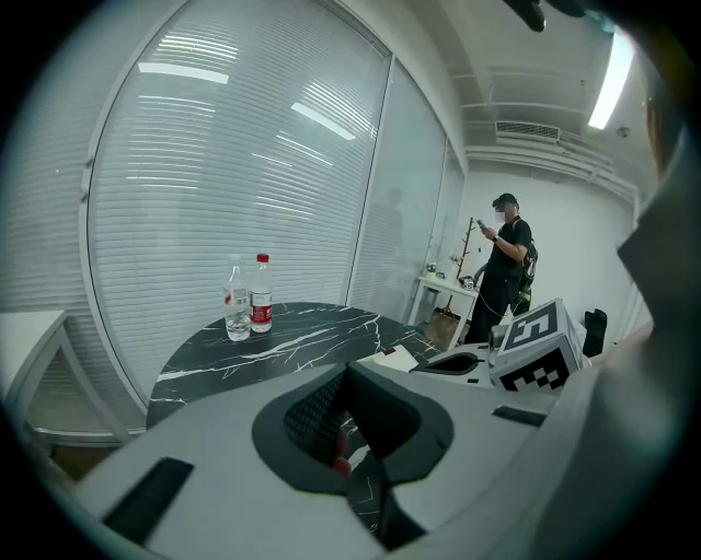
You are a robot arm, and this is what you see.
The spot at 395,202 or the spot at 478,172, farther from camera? The spot at 478,172.
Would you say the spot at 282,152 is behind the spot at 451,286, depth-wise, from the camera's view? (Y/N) N.
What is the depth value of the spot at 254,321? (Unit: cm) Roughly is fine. About 42 cm.
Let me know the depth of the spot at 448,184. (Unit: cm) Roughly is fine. About 158 cm.
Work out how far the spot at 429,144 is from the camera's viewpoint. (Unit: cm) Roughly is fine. About 110 cm.
